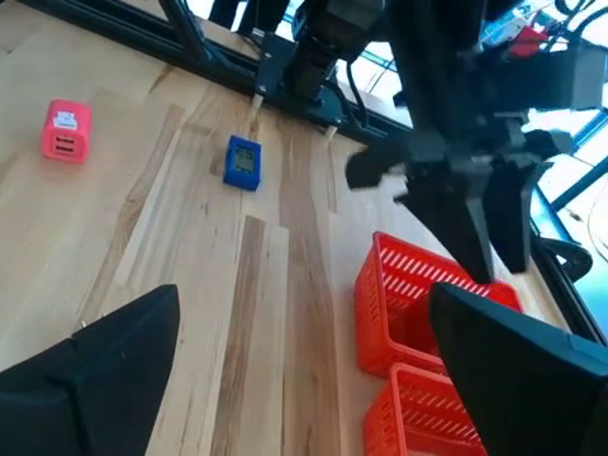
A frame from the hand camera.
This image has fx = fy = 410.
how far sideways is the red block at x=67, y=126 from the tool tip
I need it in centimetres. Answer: Left: 17.5 cm
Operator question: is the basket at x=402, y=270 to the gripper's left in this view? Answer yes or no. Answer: No
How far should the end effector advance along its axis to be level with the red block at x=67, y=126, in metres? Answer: Roughly 0.236 m
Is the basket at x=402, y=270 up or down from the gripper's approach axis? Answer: Down
